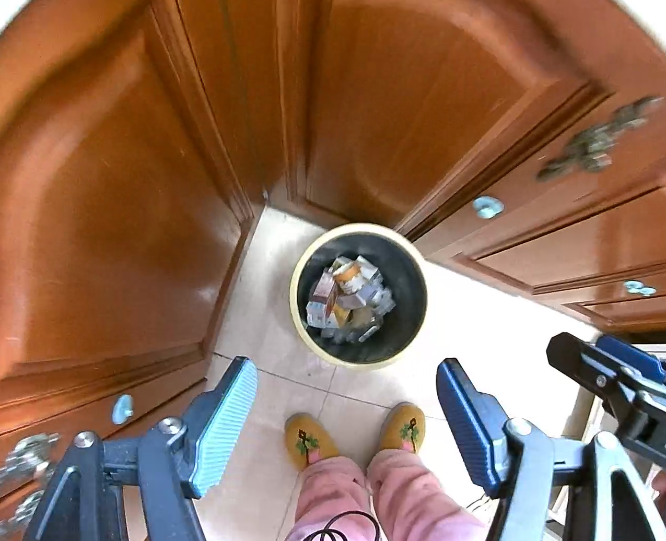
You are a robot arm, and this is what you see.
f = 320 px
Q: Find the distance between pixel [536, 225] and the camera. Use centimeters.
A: 43.9 centimetres
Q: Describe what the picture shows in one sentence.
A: Two blue-padded grippers reach in above a tiled floor, where a dark round bin with a pale rim holds trash between brown wooden cabinets, and a person in pink pants and yellow-brown slippers stands nearby.
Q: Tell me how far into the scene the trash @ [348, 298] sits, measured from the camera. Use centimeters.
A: 71.4 centimetres
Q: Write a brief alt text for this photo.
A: Trash bin between wooden cabinets, seen from above
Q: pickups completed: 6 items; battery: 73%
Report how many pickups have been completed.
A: 6 items
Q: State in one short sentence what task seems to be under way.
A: Someone seems to be using two grippers to deal with the trash in a round bin.
